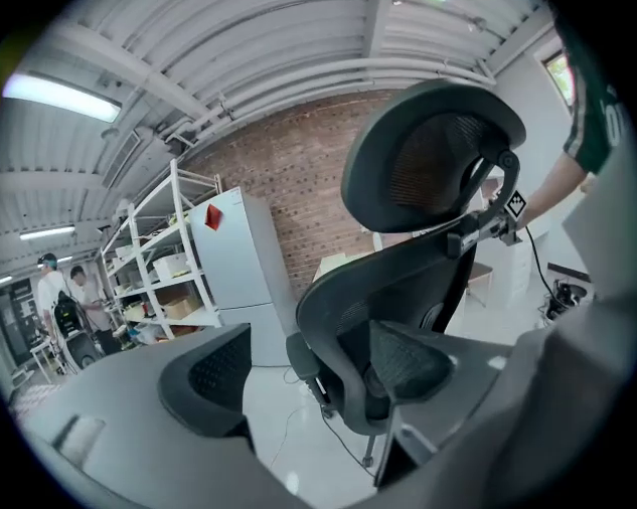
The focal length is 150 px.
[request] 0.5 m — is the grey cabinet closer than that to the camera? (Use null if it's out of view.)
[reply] No.
